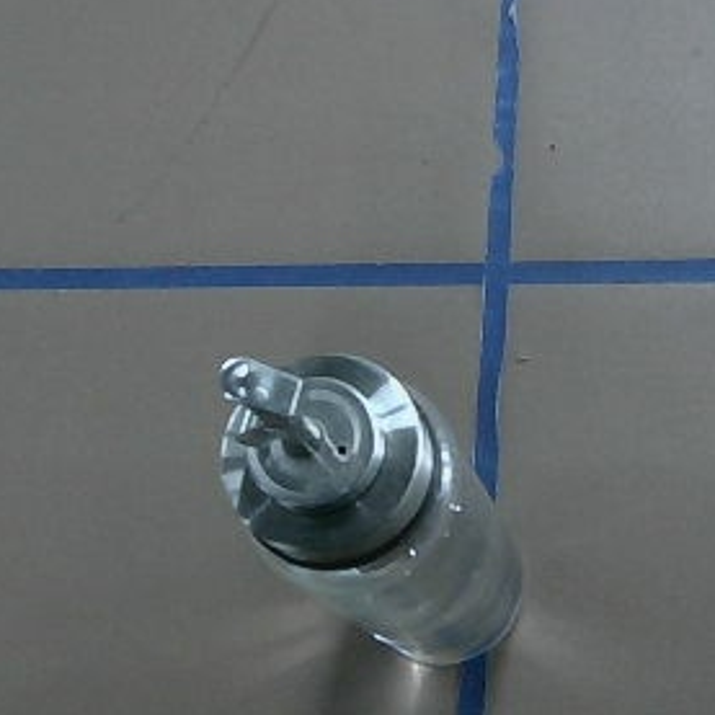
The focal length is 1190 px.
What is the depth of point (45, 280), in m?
0.514
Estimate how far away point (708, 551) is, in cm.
43.5
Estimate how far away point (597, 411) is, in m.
0.459
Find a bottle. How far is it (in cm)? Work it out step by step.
Pixel: (362, 504)
Edges: (263, 559), (458, 448)
Size in the image = √((458 - 263)² + (559 - 448)²) = 224 px
Actual size ≈ 5.7 cm
Depth = focal length · actual size / size in the image = 1190 · 5.7 / 224 = 30.3 cm
